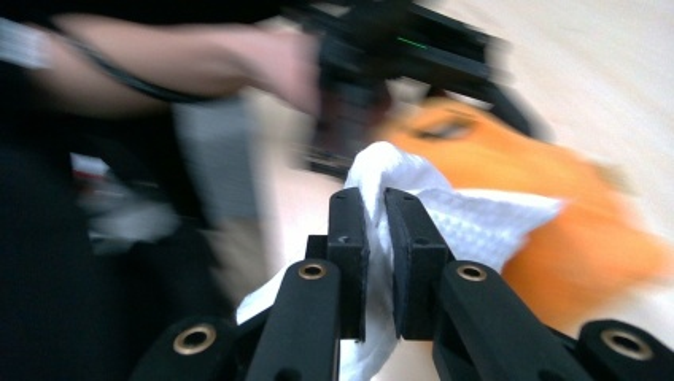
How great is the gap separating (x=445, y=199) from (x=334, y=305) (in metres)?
0.065

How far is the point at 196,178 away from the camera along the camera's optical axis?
480 millimetres

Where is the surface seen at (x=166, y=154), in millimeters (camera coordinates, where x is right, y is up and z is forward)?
(-210, 44, 424)

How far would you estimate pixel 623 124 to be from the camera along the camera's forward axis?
10.54 inches

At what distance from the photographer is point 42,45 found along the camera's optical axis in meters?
0.274

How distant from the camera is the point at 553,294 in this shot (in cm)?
11.7

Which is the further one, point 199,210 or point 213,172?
point 213,172

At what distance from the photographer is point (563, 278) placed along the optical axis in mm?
119

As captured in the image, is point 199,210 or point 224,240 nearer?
point 224,240

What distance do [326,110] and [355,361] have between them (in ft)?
0.407

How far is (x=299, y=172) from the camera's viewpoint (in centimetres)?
30.3

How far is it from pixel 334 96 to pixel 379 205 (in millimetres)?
100

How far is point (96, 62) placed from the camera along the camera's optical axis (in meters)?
0.275

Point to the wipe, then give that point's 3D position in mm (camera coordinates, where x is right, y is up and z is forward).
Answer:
(468, 223), at (41, -10, 108)

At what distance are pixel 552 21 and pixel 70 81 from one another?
0.467 metres

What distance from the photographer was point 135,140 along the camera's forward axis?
15.43 inches

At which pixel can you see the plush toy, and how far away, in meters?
[542,181], 0.140 meters

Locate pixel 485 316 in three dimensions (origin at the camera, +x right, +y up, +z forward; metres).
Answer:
(0.024, -0.020, 0.054)

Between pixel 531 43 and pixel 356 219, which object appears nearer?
pixel 356 219
